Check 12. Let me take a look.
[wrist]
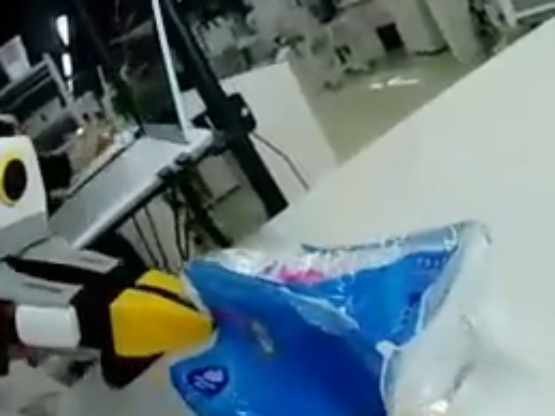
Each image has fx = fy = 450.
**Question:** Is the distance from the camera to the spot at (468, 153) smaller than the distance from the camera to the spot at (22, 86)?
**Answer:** Yes.

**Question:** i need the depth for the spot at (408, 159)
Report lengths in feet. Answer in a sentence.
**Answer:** I'd estimate 1.8ft.

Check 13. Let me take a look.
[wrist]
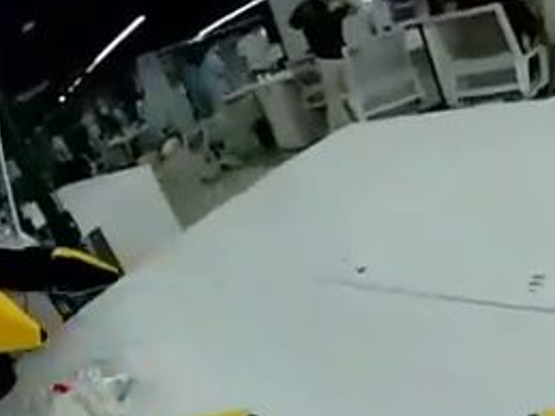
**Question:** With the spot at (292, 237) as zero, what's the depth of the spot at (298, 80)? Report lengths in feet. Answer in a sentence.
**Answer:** The spot at (298, 80) is 11.7ft farther back.

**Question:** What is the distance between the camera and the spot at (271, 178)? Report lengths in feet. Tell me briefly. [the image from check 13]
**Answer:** 3.4ft, roughly.

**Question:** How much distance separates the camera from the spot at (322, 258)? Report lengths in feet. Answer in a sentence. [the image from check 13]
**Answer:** The camera is 1.9ft from the spot at (322, 258).

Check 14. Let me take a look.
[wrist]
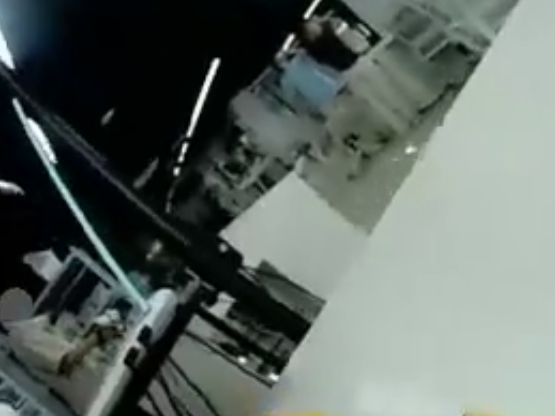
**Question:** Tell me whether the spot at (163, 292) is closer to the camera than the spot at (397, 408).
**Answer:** No.

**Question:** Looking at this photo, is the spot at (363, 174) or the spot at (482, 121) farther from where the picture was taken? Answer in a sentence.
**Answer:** That would be the spot at (363, 174).

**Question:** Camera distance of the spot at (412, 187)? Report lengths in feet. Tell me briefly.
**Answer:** Estimated at 1.7ft.

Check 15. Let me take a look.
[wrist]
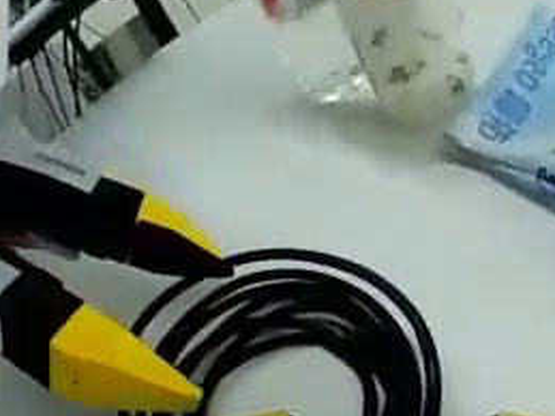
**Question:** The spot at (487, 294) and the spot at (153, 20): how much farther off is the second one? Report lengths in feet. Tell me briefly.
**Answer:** About 1.6ft further away.

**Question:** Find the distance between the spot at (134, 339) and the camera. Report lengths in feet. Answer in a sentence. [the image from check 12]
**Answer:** Its depth is about 0.6ft.

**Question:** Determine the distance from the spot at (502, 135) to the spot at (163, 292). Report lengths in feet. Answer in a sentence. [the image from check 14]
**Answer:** It's about 1.2ft.

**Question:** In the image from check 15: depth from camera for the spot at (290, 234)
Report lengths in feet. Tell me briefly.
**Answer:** Roughly 0.7ft from the viewpoint.

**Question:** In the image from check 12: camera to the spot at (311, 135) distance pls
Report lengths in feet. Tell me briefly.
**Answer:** Approximately 6.8ft.

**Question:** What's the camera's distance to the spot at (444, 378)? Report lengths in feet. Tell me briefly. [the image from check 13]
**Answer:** Somewhere near 1.0ft.

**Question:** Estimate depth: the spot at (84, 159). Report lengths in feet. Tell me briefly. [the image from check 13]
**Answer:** Maybe 16.5ft.

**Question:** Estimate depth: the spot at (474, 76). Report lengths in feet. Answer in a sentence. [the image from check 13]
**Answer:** The depth is 7.5ft.

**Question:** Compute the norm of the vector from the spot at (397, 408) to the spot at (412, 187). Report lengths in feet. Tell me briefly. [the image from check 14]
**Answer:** Roughly 1.5ft in a straight line.

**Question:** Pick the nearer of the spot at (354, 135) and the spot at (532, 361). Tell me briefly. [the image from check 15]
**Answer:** The spot at (532, 361), I think.

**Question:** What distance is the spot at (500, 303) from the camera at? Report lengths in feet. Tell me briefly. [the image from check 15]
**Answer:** Depth: 0.5ft.

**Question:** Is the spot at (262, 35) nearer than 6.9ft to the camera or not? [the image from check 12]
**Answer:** No.

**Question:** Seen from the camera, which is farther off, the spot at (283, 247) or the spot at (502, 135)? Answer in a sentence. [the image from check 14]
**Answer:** The spot at (283, 247) is further.

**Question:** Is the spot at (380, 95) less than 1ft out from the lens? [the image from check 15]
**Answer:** Yes.

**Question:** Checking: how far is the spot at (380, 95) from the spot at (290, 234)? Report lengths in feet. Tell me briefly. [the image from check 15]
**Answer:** Straight line: 0.3ft.

